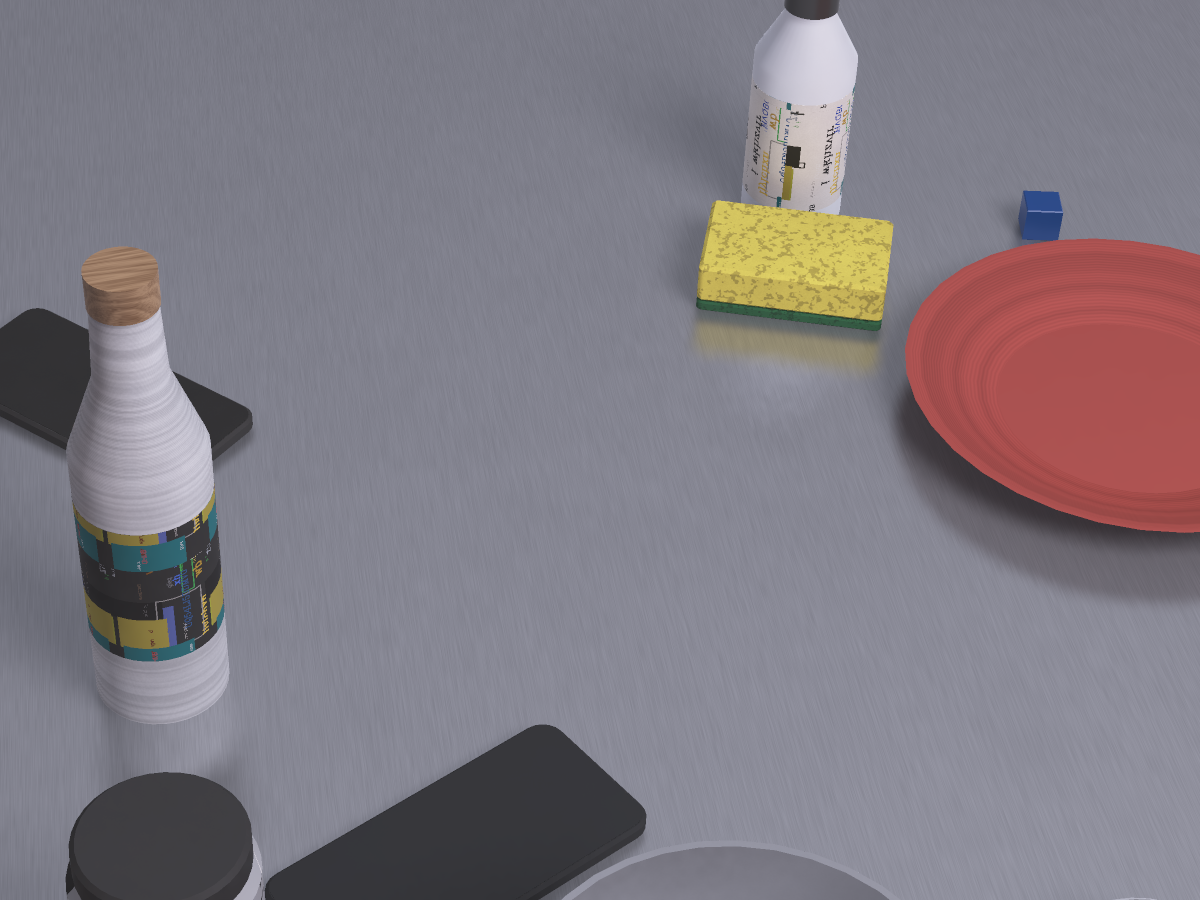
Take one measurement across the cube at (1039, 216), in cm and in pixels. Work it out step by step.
Real size ≈ 2.7 cm
Edge pixels: (1039, 239), (1041, 191)
Size in the image = √((1041 − 1039)² + (239 − 191)²) = 48 px
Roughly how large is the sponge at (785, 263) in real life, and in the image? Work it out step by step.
Real size ≈ 10.0 cm
Edge pixels: (702, 253), (887, 276)
Size in the image = √((887 − 702)² + (276 − 253)²) = 186 px
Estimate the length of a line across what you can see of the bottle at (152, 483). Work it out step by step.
Real size ≈ 5.9 cm
Edge pixels: (71, 494), (213, 476)
Size in the image = √((213 − 71)² + (494 − 476)²) = 143 px
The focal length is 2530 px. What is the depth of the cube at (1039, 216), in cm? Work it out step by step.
Distance = focal length × real size / size in the image = 2530 × 2.7 / 48 = 142.3 cm
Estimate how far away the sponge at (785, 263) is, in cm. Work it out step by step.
Distance = focal length × real size / size in the image = 2530 × 10.0 / 186 = 136.0 cm
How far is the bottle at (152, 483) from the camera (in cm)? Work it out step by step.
Distance = focal length × real size / size in the image = 2530 × 5.9 / 143 = 104.4 cm
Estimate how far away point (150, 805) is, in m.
0.92
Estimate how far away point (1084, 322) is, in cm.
137.3
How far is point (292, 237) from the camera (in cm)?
141.2
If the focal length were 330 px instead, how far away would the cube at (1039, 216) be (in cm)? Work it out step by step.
Distance = focal length × real size / size in the image = 330 × 2.7 / 48 = 18.6 cm
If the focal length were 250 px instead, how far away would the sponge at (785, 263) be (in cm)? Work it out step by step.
Distance = focal length × real size / size in the image = 250 × 10.0 / 186 = 13.4 cm
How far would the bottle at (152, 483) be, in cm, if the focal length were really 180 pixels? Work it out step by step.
Distance = focal length × real size / size in the image = 180 × 5.9 / 143 = 7.4 cm
